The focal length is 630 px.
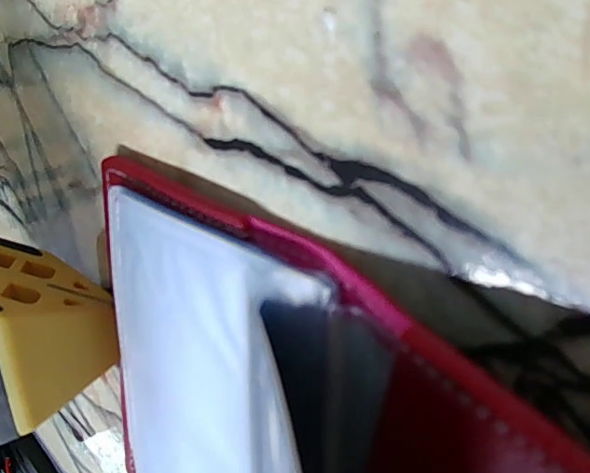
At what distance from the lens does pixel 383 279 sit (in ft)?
0.305

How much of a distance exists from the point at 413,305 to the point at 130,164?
0.083 m

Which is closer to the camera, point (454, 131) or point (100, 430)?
point (454, 131)

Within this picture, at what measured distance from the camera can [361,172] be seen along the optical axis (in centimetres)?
9.2

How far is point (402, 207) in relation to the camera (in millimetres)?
87

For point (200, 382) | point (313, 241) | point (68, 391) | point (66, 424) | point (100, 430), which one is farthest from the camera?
point (66, 424)

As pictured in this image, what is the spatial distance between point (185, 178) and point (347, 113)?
0.048 metres

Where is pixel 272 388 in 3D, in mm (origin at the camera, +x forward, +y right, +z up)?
(108, -4, -26)

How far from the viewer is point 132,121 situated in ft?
0.462

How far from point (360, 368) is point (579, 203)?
43 millimetres

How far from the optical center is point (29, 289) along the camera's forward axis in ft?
0.505

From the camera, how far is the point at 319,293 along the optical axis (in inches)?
3.92

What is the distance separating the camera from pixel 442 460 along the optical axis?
0.084m

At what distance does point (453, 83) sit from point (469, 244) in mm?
21

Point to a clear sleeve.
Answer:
(199, 391)

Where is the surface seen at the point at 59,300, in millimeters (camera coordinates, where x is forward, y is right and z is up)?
(153, -61, -16)

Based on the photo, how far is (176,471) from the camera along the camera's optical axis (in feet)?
0.465

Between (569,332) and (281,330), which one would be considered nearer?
(569,332)
